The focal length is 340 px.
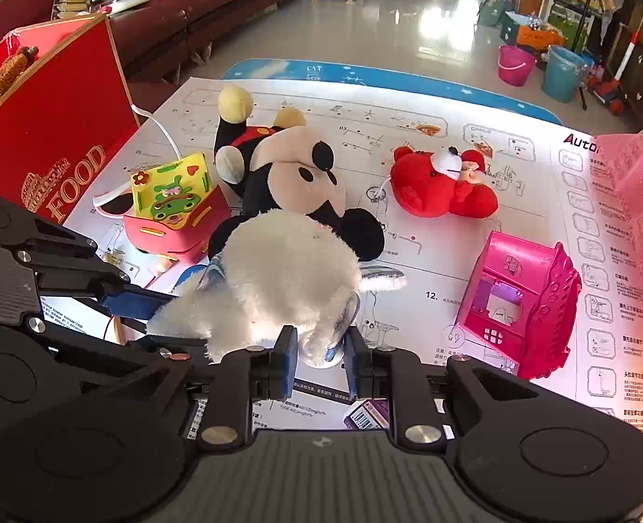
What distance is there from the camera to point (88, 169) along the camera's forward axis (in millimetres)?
381

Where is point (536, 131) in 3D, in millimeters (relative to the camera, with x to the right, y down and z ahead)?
(305, -181, 397)

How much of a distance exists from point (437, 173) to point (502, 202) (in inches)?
4.30

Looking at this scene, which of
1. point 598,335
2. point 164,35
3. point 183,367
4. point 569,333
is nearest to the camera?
point 183,367

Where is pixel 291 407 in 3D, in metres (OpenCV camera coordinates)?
(-0.023, 0.112, 0.250)

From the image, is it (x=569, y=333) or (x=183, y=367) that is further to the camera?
(x=569, y=333)

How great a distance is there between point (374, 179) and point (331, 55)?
1534 millimetres

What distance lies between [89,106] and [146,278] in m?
0.246

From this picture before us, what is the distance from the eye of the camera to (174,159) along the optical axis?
40.7cm

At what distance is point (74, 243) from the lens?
0.145m

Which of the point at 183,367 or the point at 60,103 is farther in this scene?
the point at 60,103

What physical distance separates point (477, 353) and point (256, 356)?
0.765 ft

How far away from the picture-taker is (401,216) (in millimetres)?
343

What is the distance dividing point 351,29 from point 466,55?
0.715 m

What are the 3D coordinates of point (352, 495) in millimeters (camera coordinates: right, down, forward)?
(5, 35, 43)

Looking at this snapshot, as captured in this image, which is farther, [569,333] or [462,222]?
[462,222]

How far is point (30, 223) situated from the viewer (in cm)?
12.6

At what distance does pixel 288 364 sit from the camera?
98mm

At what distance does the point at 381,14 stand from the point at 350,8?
244 millimetres

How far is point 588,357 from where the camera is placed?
25.2 cm

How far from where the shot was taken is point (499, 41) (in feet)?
5.812

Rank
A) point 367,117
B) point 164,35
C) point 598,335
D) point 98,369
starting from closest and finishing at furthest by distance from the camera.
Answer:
point 98,369, point 598,335, point 367,117, point 164,35

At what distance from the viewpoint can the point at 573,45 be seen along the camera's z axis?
1.409 m
